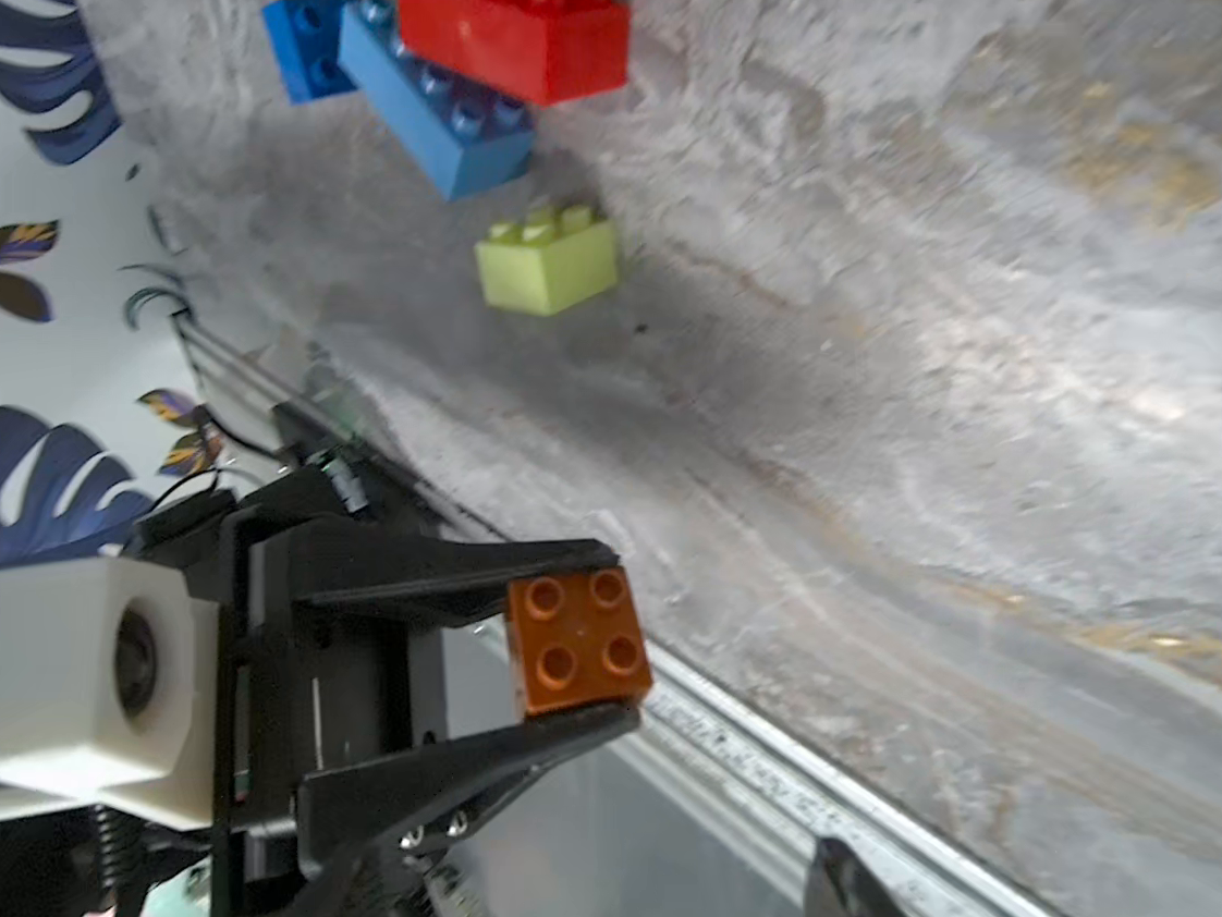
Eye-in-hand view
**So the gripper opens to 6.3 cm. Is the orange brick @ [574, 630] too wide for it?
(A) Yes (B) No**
(B) No

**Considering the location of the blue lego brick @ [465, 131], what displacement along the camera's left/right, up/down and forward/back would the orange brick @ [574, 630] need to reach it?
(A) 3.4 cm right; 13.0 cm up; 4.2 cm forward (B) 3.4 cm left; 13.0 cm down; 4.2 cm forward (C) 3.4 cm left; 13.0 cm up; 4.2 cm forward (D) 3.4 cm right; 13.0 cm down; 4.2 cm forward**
(C) 3.4 cm left; 13.0 cm up; 4.2 cm forward

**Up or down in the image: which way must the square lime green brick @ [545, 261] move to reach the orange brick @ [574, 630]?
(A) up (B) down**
(B) down

